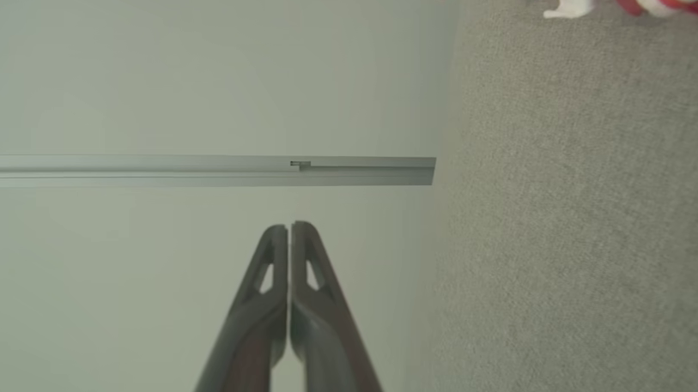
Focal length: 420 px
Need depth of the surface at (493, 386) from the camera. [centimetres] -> Looks like 28.5 cm.
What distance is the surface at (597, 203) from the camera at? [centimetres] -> The surface at (597, 203) sits about 20.2 cm away.
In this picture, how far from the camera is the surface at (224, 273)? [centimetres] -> Close to 79.8 cm.
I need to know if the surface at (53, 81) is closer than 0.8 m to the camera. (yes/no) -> yes
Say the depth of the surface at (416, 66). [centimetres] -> Depth: 67.9 cm.
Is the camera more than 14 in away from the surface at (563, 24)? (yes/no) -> no
